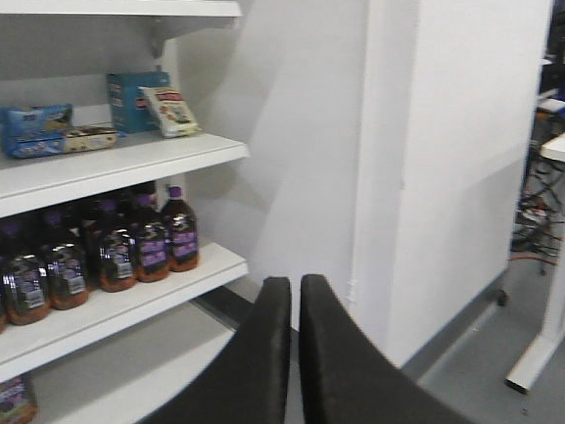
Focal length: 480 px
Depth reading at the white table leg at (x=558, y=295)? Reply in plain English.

I'd estimate 159 centimeters.

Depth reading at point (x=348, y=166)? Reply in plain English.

I'd estimate 118 centimeters.

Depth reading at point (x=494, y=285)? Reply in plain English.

I'd estimate 182 centimeters.

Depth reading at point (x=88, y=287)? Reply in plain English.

I'd estimate 106 centimeters.

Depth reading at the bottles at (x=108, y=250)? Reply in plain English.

I'd estimate 106 centimeters.

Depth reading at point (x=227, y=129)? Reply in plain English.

I'd estimate 145 centimeters.

